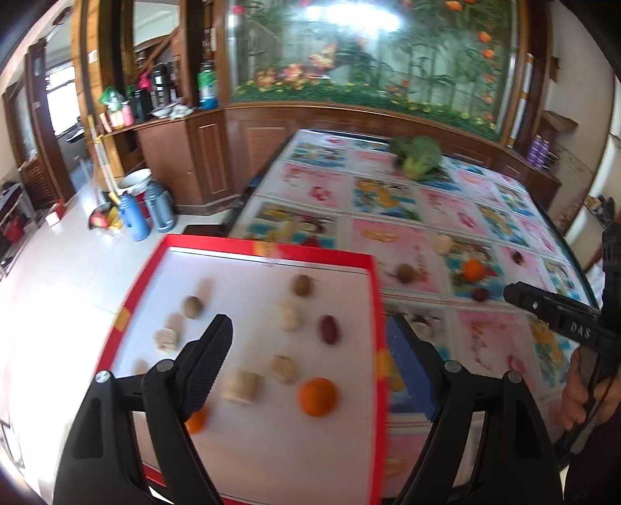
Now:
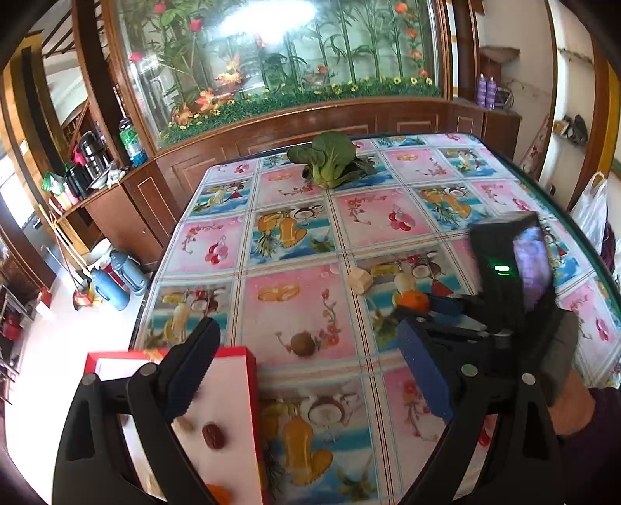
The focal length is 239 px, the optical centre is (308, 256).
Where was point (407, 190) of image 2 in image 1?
[470, 203]
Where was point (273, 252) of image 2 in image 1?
[373, 207]
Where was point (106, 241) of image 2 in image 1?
[145, 171]
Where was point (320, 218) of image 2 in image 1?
[408, 197]
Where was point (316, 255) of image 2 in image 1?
[408, 220]
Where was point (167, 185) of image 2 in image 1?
[228, 137]
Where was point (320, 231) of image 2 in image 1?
[409, 206]
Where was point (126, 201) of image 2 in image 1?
[183, 138]
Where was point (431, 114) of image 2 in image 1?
[484, 155]
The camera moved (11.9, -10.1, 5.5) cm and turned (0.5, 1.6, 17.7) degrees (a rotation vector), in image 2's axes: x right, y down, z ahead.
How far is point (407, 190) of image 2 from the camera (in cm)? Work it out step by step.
In image 1: (470, 203)
Lens distortion: too large to triangulate
Estimated depth ≈ 38.8 cm
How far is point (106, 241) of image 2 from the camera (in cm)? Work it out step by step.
In image 1: (145, 171)
Lens distortion: too large to triangulate
Estimated depth ≈ 129.4 cm
